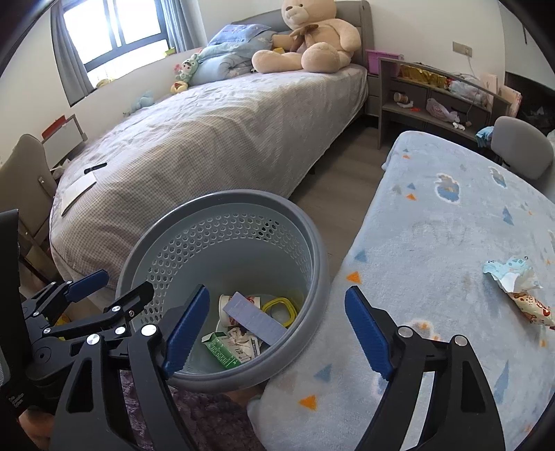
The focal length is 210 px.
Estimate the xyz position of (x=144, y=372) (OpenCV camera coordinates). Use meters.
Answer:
(-0.044, 0.046, 0.049)

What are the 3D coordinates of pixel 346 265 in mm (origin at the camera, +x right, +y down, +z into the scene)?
(75, 36, 225)

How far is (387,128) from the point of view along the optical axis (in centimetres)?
121.2

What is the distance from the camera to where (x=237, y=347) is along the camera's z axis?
353 mm

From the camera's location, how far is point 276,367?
14.7 cm

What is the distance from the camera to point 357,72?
99.0 cm

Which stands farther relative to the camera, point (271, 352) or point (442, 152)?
point (442, 152)

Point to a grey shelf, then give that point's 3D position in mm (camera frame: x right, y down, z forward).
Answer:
(434, 94), at (1027, -911, 889)

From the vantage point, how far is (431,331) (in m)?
0.155

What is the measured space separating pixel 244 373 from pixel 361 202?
0.895 meters

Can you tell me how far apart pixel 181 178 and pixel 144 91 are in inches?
63.08

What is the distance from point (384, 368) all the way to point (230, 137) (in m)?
0.580

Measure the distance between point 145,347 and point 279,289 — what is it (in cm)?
36.1

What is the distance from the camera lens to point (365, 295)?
7.77 inches

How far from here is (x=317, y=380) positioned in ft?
0.497

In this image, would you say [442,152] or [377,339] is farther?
[442,152]

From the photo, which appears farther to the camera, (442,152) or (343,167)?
(343,167)

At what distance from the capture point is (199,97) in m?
0.736
